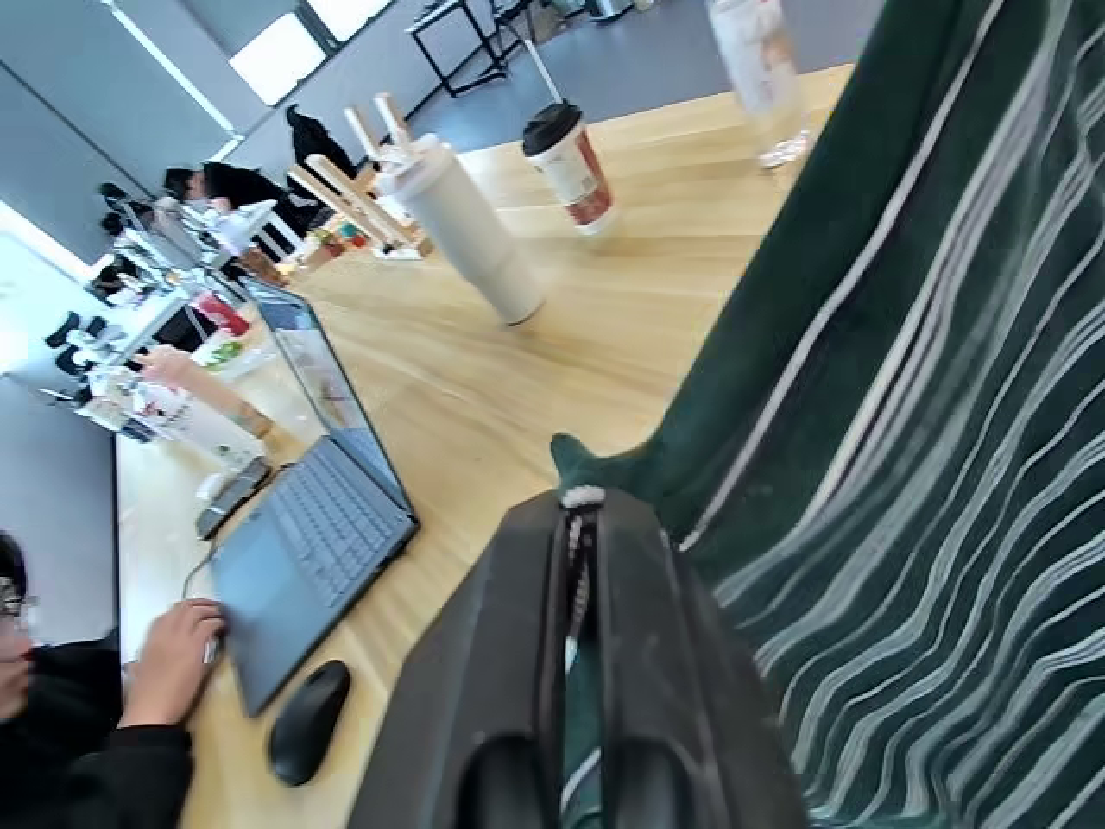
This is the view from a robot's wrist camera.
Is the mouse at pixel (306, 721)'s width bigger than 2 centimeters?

Yes

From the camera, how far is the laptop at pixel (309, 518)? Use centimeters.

64.0 centimeters

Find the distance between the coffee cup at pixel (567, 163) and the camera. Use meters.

0.609 meters

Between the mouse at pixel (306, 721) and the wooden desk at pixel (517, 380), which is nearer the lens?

The mouse

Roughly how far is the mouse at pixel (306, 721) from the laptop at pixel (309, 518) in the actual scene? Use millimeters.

266 millimeters

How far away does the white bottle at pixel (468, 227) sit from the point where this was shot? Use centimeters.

57.3 centimeters

